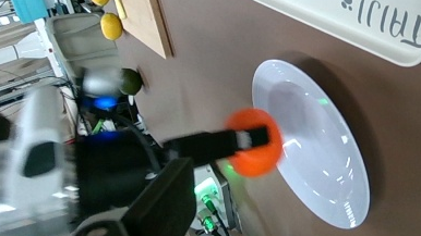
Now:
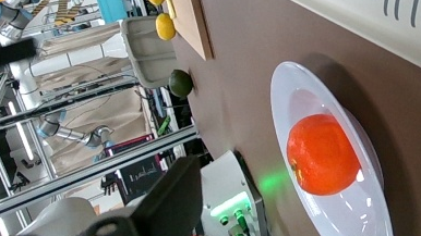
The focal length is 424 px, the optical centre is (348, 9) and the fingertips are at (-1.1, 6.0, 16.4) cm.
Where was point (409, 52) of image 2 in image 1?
[379, 50]
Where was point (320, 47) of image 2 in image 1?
[296, 46]
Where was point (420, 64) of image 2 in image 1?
[387, 58]
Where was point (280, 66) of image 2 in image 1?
[264, 64]
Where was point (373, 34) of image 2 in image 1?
[349, 36]
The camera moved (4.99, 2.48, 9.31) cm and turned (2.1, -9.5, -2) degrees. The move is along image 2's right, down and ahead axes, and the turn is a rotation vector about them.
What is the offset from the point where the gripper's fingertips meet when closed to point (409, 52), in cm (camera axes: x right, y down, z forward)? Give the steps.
In image 1: (379, 50)
Lens distortion: small
With the camera's turn undone = (379, 50) rotated by (-2.1, 9.5, 2) degrees = (450, 69)
Shift in x = 450 − 409 = 41 px
Pixels from centre = 450 − 348 = 102 px
Depth = (focal length × move right − pixels from centre × move ahead) ÷ shift = (424 × 4.99 − 102 × 9.31) ÷ 41 = (2115.76 − 949.62) ÷ 41 = 1166.14 ÷ 41 = 28.4 cm
Right of the camera = (x − centre x) × depth ÷ focal length = (409 − 348) × 28.4 ÷ 424 = 4.1 cm
Down from the camera = (y − centre y) × depth ÷ focal length = (52 − 9) × 28.4 ÷ 424 = 2.9 cm
Offset = (right, down, depth) − fingertips = (4.1, 2.9, 28.4) − (-1.1, 6.0, 16.4) = (5.2, -3.1, 12.0) cm
Between the fingers? no
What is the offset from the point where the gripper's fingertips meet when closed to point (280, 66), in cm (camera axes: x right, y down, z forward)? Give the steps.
In image 1: (264, 64)
Lens distortion: small
With the camera's turn undone = (264, 64) rotated by (-2.1, 9.5, 2) degrees = (333, 77)
Shift in x = 333 − 280 = 53 px
Pixels from centre = 333 − 348 = -15 px
Depth = (focal length × move right − pixels from centre × move ahead) ÷ shift = (424 × 4.99 − (-15) × 9.31) ÷ 53 = (2115.76 − (-139.65)) ÷ 53 = 2255.41 ÷ 53 = 42.6 cm
Right of the camera = (x − centre x) × depth ÷ focal length = (280 − 348) × 42.6 ÷ 424 = -6.8 cm
Down from the camera = (y − centre y) × depth ÷ focal length = (66 − 9) × 42.6 ÷ 424 = 5.7 cm
Offset = (right, down, depth) − fingertips = (-6.8, 5.7, 42.6) − (-1.1, 6.0, 16.4) = (-5.7, -0.3, 26.2) cm
Between the fingers? no
